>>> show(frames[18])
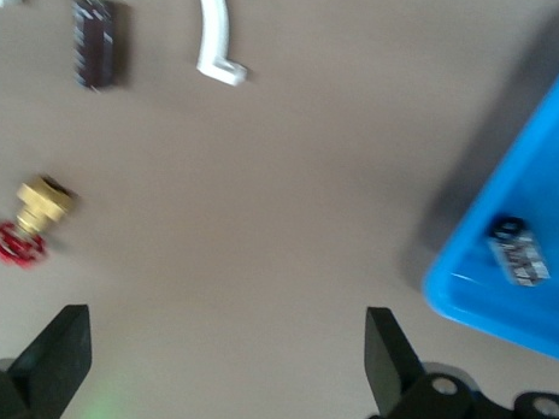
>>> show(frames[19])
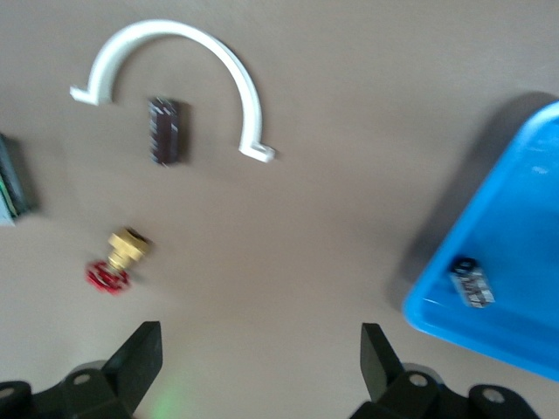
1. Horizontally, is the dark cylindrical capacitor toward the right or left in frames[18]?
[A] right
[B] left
[B]
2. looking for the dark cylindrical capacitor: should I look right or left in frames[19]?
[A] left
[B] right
[A]
